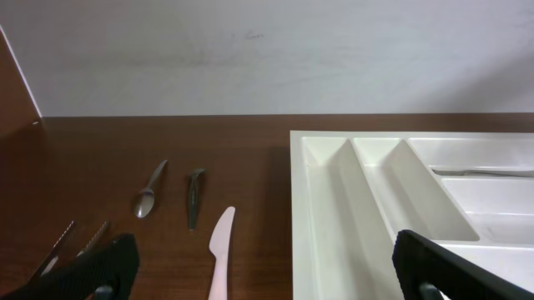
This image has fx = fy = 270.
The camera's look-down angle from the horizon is 31°.
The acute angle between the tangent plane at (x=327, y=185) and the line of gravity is 89°.
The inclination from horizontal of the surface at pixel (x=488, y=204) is 74°.
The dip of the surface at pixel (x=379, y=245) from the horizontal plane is 87°.
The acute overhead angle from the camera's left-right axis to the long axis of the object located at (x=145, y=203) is 83°.
